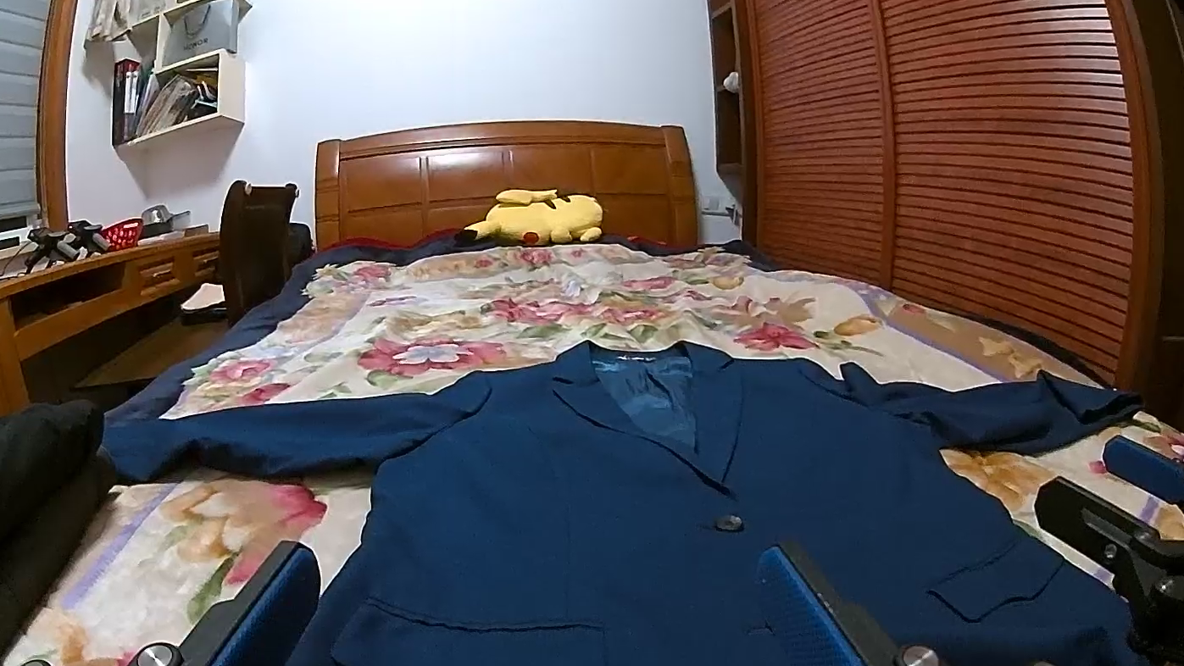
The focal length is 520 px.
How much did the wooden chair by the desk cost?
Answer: Can't tell from the photo.
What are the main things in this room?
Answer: Bed, jacket, plush toy, desk, chair, wall shelves, louvered doors
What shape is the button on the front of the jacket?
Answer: Round
